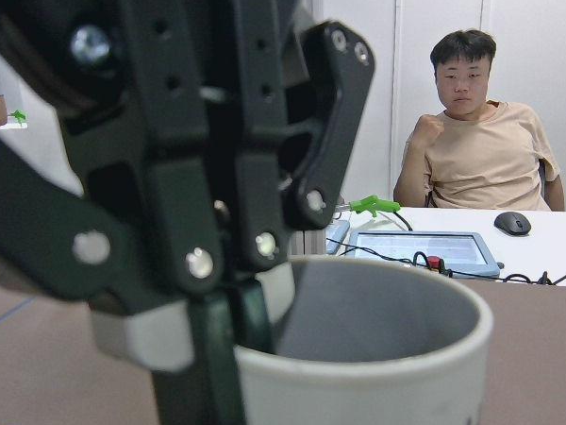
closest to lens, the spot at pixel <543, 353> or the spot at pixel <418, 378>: the spot at pixel <418, 378>
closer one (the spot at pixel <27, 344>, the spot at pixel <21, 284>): the spot at pixel <21, 284>
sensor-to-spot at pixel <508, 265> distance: 92 cm
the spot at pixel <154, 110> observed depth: 8 cm
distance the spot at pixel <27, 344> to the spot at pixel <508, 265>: 88 cm
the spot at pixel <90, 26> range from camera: 8 cm
